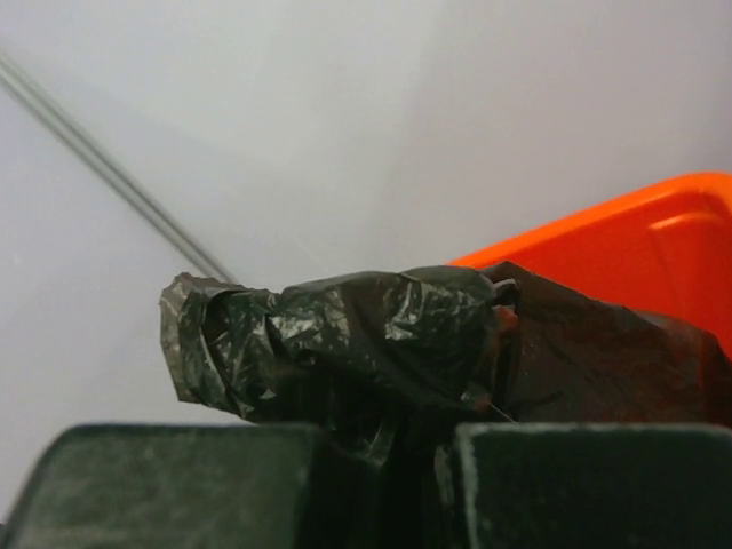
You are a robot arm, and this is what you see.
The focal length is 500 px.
how far is the point at (144, 375) from the point at (652, 375) in real life
Report lengths in centimetres.
Answer: 89
Is the point at (144, 375) nearer to the point the photo was taken from than the point at (594, 132)?
Answer: no
What distance separates the point at (233, 80) from the camera, in centimetres?
Answer: 72
Give the depth of the point at (482, 167) relative to the camera. Report lengths in centimetres.
Answer: 68
Find the depth of the point at (111, 230). Report lengths in centimetres.
Answer: 90
The point at (652, 375) and the point at (331, 221): which is further from the camera?
Answer: point at (331, 221)
